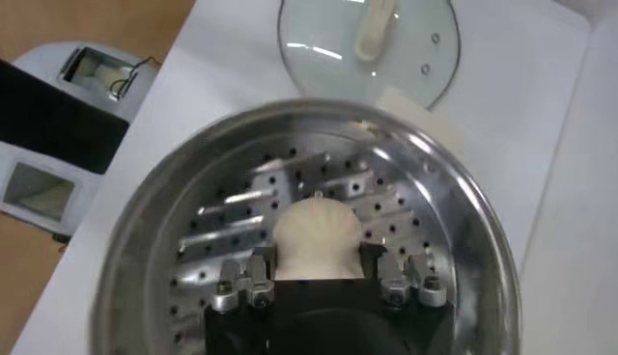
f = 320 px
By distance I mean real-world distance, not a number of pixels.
What's the length of the vector from the spot at (590, 315) to the spot at (227, 199)? About 440 mm.
What's the length of the vector from the bun at (317, 236) to the spot at (364, 322)? About 99 mm.
What's the length of the vector from the spot at (42, 214) to the spot at (589, 313)? About 1212 mm.
What's the length of the vector from the spot at (396, 122) to the spot at (489, 136)? About 330 mm.
farther from camera: the spot at (364, 322) or the bun at (317, 236)? The bun at (317, 236).
